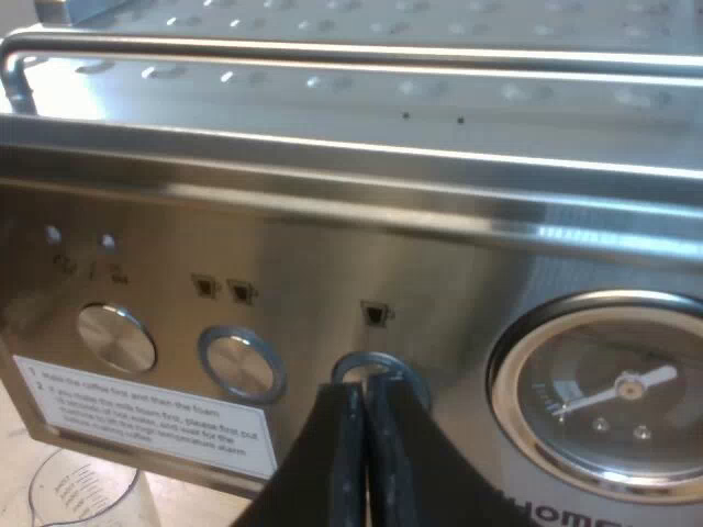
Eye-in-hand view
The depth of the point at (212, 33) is 6.4 inches.
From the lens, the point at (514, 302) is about 4.3 inches away.
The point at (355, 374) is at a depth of 5.1 inches.
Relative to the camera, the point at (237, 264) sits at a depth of 4.9 inches.
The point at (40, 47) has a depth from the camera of 5.1 inches.
